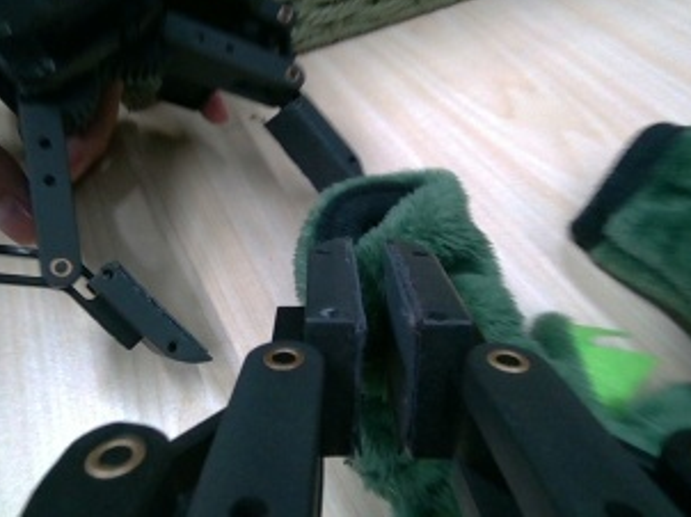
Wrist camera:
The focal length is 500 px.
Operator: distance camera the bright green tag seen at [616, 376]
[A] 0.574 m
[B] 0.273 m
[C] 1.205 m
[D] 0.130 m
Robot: [D] 0.130 m
